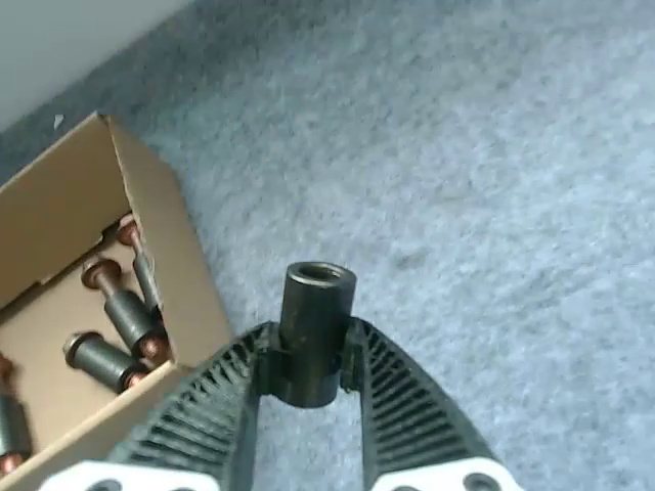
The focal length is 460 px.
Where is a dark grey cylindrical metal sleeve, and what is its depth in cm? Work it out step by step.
Pixel: (314, 317)
Edge pixels: (278, 330), (344, 339)
Span in the image = sqrt((344 - 278)^2 + (339 - 330)^2) = 67 px
Actual span ≈ 1.7 cm
Distance = focal length * actual span / span in the image = 460 * 1.7 / 67 = 11.7 cm
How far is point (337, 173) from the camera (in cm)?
23.5
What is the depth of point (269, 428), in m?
0.197
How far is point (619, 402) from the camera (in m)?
0.154
